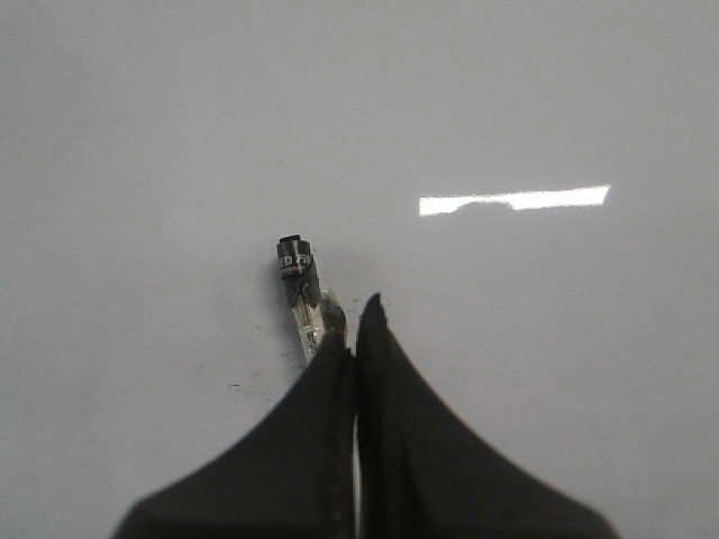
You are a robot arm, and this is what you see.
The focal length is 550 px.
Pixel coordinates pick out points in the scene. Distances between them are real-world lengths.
Euclidean pixel (14,142)–pixel (537,235): 0.334 metres
depth reading for pixel (537,235): 0.343 metres
pixel (37,450) range from camera: 0.352 metres
camera-to-pixel (566,350) distance: 0.342 metres
